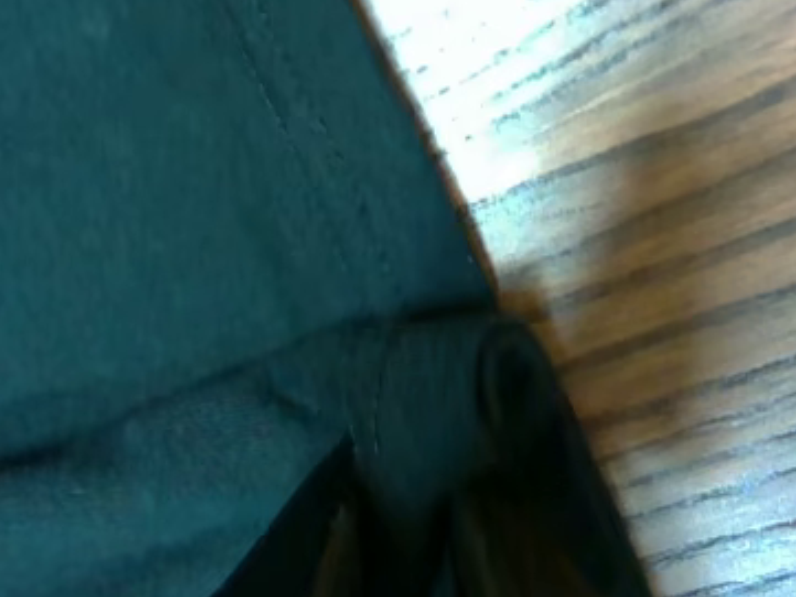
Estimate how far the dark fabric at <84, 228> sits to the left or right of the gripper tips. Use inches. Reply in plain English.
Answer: Measured sideways from the fingers, the position of the dark fabric at <84, 228> is 2.1 inches to the left.
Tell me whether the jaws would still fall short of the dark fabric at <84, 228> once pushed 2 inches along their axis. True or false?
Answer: False.
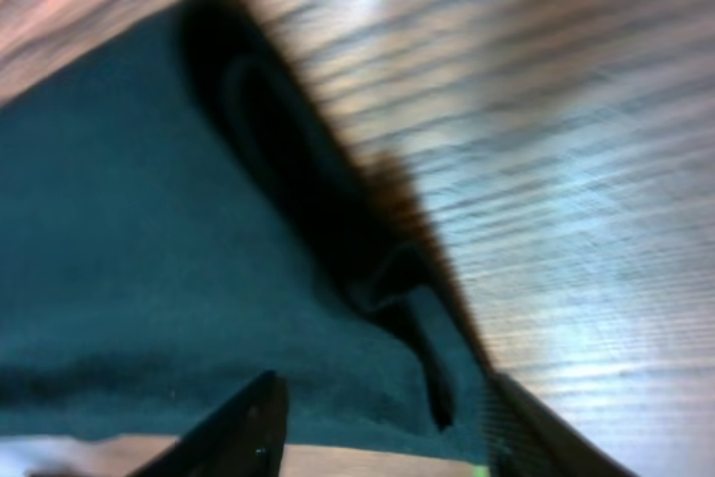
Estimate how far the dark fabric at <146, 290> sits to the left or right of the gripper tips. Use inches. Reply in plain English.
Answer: Measured sideways from the fingers, the position of the dark fabric at <146, 290> is 3.5 inches to the left.
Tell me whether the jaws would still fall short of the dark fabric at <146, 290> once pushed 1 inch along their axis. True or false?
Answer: True.
